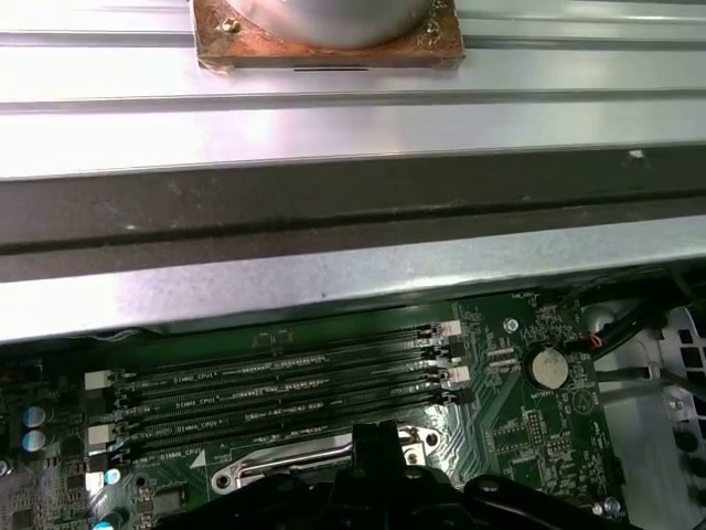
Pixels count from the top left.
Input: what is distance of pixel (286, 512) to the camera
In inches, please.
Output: The camera is 4.0 inches from pixel (286, 512).
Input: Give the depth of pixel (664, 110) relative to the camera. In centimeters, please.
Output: 29.9 centimeters from the camera.
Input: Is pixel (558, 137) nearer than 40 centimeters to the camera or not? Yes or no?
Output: Yes.
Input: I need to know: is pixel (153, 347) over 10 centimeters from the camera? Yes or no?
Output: Yes.
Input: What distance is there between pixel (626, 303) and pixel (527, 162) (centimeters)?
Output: ~23.9 centimeters
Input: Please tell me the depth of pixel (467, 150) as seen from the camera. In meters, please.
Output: Roughly 0.263 meters from the viewpoint.
